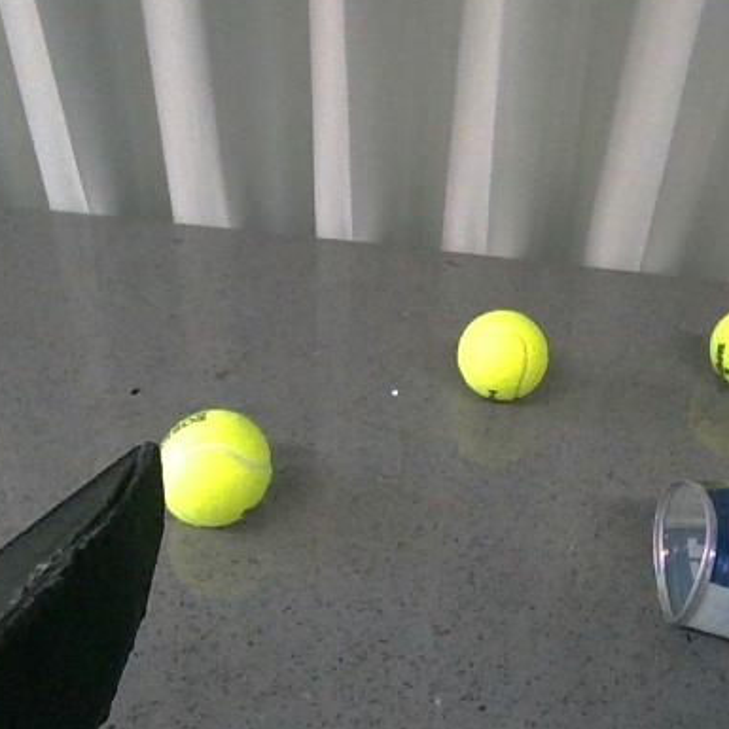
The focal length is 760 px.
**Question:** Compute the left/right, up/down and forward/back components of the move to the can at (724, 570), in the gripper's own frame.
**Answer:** 5.9 in to the right, then 8.5 in down, then 6.9 in forward

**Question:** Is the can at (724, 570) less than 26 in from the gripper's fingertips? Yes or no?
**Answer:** yes

